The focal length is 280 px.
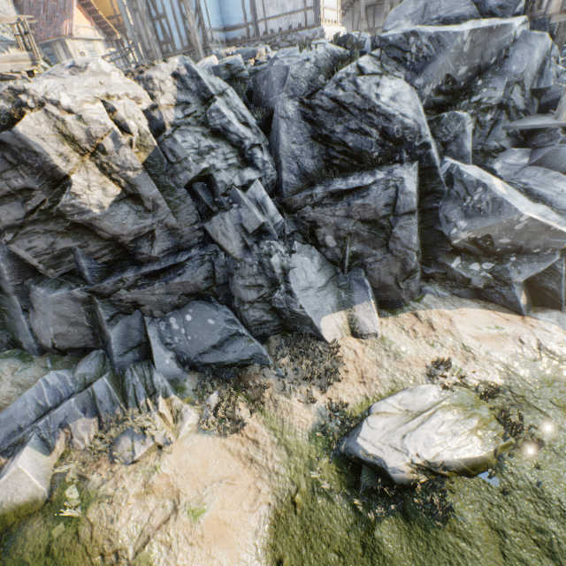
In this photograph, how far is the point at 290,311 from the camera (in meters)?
8.97

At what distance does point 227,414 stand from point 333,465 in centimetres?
297

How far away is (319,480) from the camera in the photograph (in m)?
6.66

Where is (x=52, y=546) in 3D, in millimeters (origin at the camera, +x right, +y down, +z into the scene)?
(-4522, 5164, 5555)

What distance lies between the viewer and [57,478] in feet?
21.5

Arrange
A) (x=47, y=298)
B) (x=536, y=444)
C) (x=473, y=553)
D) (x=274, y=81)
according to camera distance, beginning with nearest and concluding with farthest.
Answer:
(x=473, y=553) → (x=536, y=444) → (x=47, y=298) → (x=274, y=81)

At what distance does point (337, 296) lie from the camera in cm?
948

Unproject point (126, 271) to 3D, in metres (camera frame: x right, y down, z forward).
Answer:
(-4.49, -0.32, 8.13)

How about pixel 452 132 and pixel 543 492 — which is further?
pixel 452 132

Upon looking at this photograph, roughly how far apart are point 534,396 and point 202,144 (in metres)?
11.5

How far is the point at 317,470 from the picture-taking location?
6.81m

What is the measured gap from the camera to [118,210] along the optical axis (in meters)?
7.23

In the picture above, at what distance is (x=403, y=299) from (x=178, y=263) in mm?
7723

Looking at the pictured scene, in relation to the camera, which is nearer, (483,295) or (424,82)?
(424,82)

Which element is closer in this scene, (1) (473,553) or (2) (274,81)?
(1) (473,553)

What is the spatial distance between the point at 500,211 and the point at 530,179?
3.33m

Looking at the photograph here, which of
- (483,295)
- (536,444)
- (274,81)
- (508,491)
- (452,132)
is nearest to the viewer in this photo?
(508,491)

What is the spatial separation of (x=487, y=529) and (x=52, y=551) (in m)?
8.69

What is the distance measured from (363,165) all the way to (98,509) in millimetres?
11219

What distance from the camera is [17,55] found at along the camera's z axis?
7.04 metres

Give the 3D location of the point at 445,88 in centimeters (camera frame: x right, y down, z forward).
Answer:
(556, -666, 970)

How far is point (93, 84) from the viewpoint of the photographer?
6.45 metres

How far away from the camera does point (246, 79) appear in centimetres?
918
